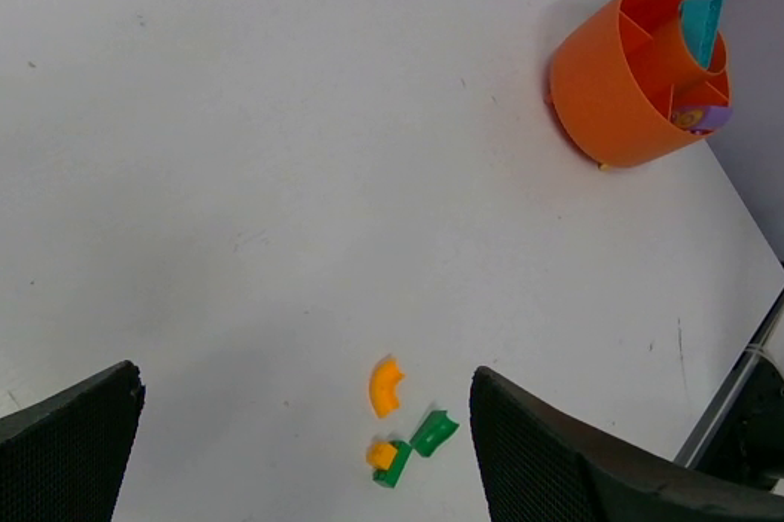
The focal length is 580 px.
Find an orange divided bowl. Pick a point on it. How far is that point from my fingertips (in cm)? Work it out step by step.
Where the fingertips would meet: at (301, 374), depth ≈ 14.9 cm
Orange divided bowl: at (622, 72), depth ≈ 47.3 cm
Forward = object depth - fingertip depth = 47.3 - 14.9 = 32.4 cm
Right of the fingertips ≈ 25.0 cm
Down from the fingertips ≈ -20.9 cm
Distance = √(forward² + right² + down²) = √(32.4² + 25.0² + (-20.9)²) = 46.0 cm
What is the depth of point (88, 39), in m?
0.38
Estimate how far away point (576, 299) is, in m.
0.53
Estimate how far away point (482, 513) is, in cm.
43.8
